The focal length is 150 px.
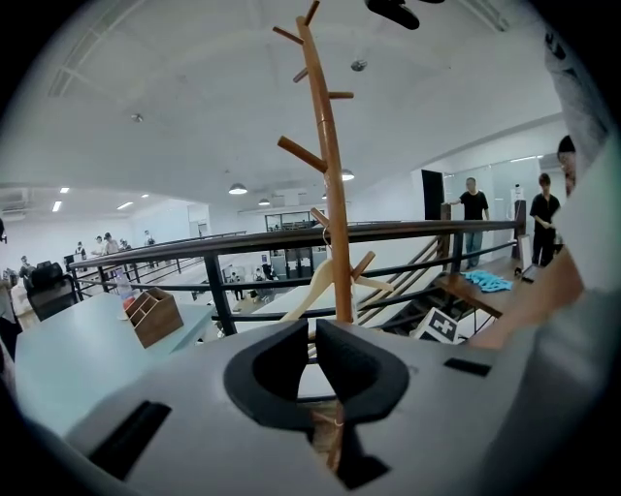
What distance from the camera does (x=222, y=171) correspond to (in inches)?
156.14

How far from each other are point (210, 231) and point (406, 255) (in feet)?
19.819

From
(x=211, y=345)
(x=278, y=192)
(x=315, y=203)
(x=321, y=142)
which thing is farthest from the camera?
(x=315, y=203)

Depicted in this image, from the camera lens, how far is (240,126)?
252.6 centimetres

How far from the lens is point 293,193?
19.986 ft

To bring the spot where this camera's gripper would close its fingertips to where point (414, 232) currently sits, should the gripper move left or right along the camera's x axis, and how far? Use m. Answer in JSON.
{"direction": "right", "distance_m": 0.504}

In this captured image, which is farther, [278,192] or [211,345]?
[278,192]

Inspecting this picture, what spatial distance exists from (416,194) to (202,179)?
6.319 metres

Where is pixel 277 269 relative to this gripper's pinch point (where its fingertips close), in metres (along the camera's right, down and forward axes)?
(-1.702, 1.074, 7.277)

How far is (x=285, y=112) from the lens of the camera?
243.7 cm

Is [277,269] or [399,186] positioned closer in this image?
[399,186]

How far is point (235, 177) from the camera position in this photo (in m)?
4.482

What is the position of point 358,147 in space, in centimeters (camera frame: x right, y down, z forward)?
(137.4, -284.9, 356.6)

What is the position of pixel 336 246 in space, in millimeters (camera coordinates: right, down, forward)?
(47, -3, 257)

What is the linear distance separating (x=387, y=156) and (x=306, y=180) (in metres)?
3.235

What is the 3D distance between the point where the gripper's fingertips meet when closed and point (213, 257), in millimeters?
705

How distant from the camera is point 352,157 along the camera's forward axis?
3989 mm

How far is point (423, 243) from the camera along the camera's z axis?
2.376 m

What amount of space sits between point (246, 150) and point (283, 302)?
3.962m

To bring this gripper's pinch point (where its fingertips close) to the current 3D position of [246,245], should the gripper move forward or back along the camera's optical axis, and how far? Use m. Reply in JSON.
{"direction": "forward", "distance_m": 0.487}

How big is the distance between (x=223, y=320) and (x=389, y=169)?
495.7 cm

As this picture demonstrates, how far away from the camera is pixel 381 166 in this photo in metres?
3.919

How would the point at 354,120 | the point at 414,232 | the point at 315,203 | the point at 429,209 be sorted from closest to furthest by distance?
the point at 414,232 → the point at 354,120 → the point at 429,209 → the point at 315,203

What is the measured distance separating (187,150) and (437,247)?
5999 millimetres

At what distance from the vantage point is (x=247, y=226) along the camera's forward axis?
6.513m

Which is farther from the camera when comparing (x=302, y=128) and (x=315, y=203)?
(x=315, y=203)

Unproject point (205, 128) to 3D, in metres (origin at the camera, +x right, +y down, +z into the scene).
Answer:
(-2.271, -2.606, 2.234)
